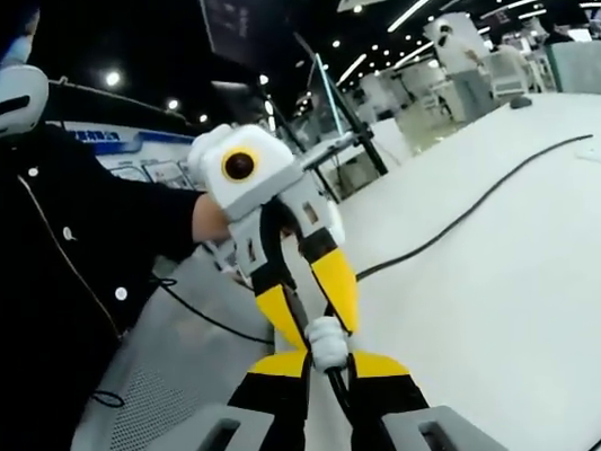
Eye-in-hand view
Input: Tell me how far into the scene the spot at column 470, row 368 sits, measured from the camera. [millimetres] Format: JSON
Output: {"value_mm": 122}
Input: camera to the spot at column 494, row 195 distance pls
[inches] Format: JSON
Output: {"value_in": 10.4}
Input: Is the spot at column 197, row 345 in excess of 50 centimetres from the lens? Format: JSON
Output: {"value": false}
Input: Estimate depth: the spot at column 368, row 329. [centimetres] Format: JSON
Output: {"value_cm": 22.8}
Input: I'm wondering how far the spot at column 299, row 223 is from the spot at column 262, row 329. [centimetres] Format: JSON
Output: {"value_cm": 23.6}
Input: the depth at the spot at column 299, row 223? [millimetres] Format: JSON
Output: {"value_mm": 171}
